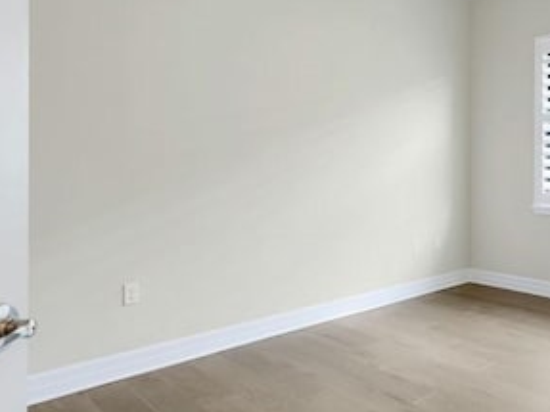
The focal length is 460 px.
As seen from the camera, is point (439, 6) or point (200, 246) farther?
point (439, 6)

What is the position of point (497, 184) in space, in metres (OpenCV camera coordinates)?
(2.12, -0.19, 3.98)

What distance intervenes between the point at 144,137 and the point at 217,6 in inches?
35.6

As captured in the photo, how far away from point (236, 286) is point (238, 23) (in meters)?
1.66

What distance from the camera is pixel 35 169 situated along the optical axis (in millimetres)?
2568

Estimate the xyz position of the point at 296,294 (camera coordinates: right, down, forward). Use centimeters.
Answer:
(20, 60, 335)

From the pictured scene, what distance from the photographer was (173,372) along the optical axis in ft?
9.38

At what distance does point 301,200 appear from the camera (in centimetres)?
333

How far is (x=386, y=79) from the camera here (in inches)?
143

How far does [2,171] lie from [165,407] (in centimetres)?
192

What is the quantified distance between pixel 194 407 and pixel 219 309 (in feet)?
2.41

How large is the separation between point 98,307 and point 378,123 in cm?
223

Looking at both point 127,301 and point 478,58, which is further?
point 478,58

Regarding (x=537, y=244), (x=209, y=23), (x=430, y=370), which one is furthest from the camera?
(x=537, y=244)

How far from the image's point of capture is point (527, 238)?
3.71 m

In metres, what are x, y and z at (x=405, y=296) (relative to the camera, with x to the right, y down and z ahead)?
(1.15, 0.77, 3.86)

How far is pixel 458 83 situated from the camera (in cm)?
409

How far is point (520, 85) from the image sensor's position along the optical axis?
3684mm

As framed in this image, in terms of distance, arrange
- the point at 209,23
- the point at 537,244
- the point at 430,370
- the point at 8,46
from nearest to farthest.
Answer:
the point at 8,46, the point at 430,370, the point at 209,23, the point at 537,244

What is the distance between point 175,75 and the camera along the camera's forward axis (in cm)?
285

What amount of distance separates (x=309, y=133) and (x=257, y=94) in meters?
0.46

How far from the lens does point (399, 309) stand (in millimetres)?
3600

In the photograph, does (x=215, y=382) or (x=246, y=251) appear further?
(x=246, y=251)
